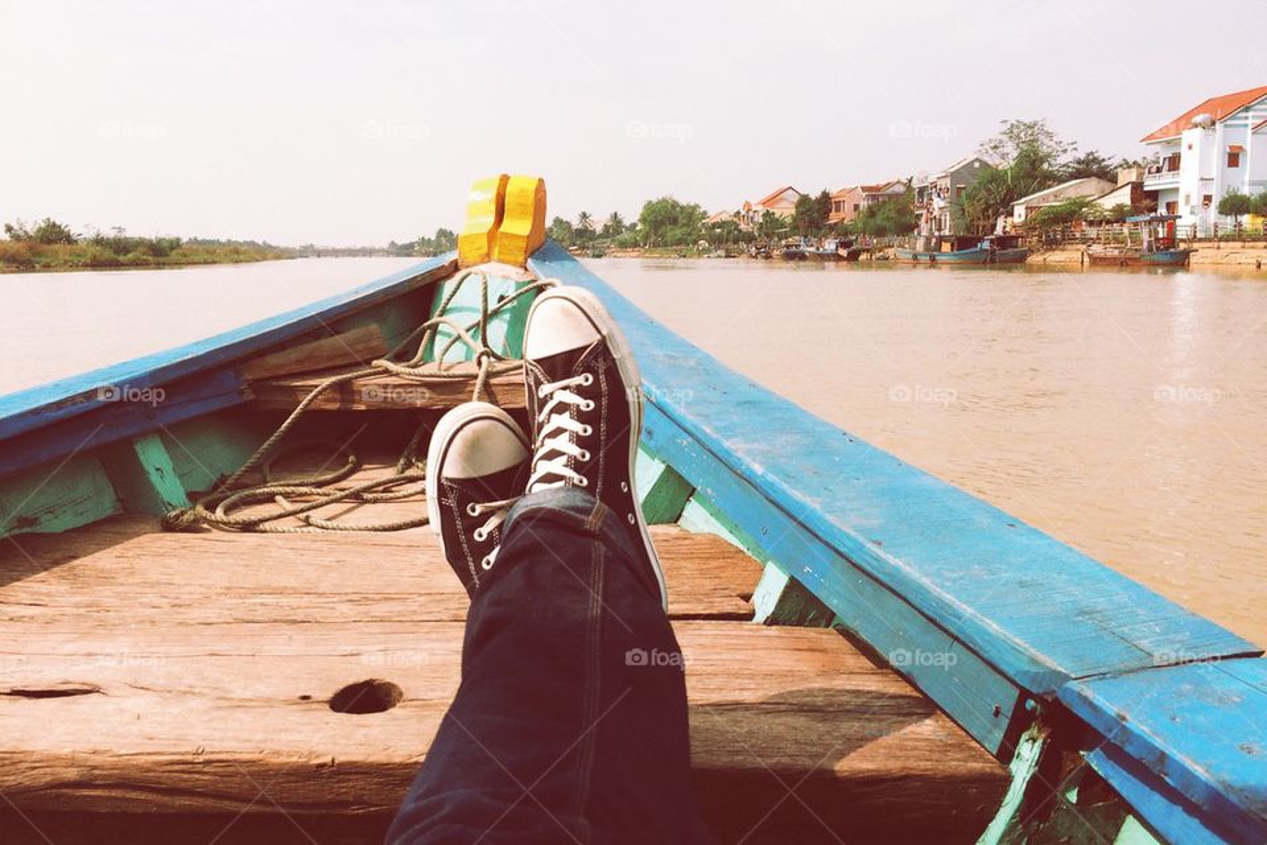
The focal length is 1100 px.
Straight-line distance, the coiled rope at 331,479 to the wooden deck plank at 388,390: 0.16 m.
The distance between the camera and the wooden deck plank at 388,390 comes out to 1.67 m.
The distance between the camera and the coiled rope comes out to 1.62 m.
